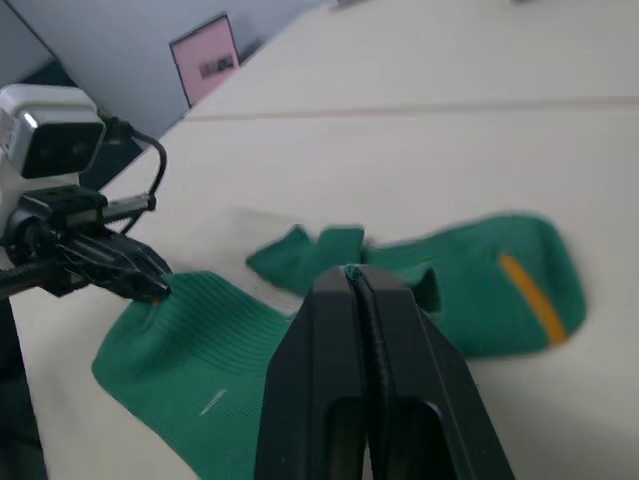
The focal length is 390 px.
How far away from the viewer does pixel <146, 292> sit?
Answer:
0.203m
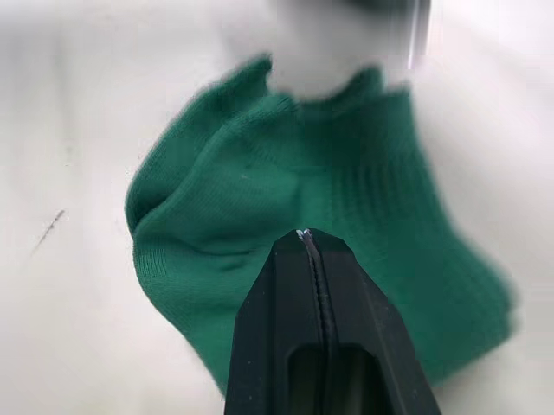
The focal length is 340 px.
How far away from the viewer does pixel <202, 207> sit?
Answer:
0.098m
